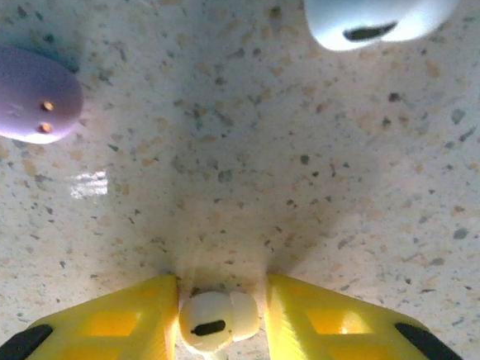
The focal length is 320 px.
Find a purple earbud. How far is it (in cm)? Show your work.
Position in the image: (27, 98)
Opposite edges: (2, 136), (23, 51)
Apparent size = √((23 − 2)² + (136 − 51)²) = 88 px
Real size ≈ 1.5 cm
Distance = focal length × real size ÷ apparent size = 320 × 1.5 ÷ 88 = 5.5 cm
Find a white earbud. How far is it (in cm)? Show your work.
Position in the image: (358, 9)
Opposite edges: (305, 10), (453, 10)
Apparent size = 453 − 305 = 148 px
Real size ≈ 2.2 cm
Distance = focal length × real size ÷ apparent size = 320 × 2.2 ÷ 148 = 4.8 cm
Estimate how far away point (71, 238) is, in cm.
8.4
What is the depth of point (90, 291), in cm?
9.5
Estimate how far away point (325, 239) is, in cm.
8.3
